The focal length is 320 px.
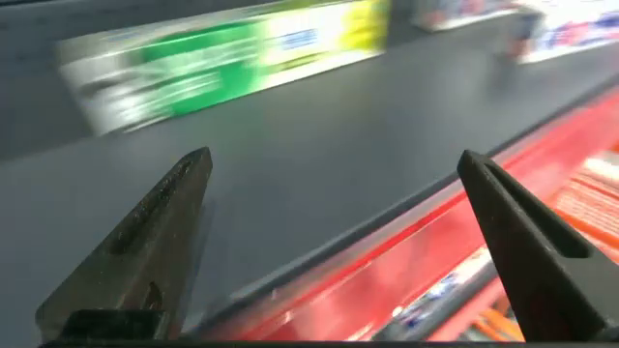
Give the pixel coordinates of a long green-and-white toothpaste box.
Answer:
[232, 63]

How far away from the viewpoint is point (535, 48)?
0.312m
